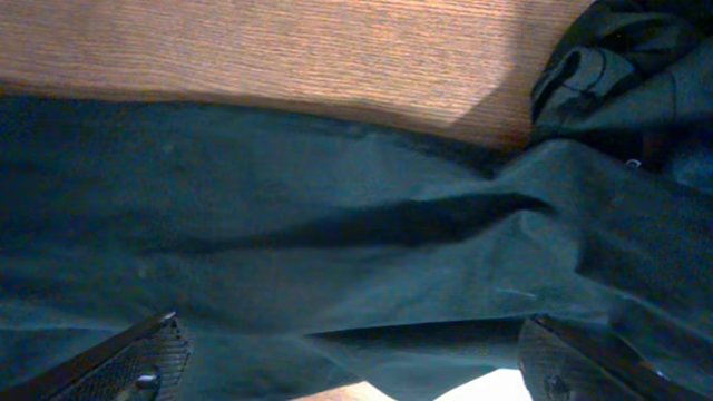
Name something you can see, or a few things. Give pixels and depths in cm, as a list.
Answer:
- dark cloth (333,223): 28.4 cm

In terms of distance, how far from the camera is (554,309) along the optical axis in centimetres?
26.3

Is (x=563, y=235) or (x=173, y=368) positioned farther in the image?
(x=563, y=235)

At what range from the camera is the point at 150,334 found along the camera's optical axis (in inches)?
3.17

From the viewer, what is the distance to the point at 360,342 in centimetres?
29.0

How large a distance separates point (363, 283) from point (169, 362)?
20.0 centimetres

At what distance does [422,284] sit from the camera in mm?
275

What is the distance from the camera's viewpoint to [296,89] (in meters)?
0.268

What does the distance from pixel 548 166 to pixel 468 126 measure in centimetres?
6.1

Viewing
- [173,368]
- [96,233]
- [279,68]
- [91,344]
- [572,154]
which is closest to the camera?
[173,368]

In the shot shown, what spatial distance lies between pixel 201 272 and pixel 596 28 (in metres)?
0.331

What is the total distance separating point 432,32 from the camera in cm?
25.1

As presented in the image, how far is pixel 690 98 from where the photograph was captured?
198mm

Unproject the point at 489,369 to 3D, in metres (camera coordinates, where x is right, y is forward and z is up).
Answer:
(0.109, 0.286, -0.135)

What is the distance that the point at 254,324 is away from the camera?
296 mm

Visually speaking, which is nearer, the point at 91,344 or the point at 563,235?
the point at 563,235

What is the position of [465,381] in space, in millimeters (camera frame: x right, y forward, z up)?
(92, 295, -149)

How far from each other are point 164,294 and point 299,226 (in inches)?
5.32
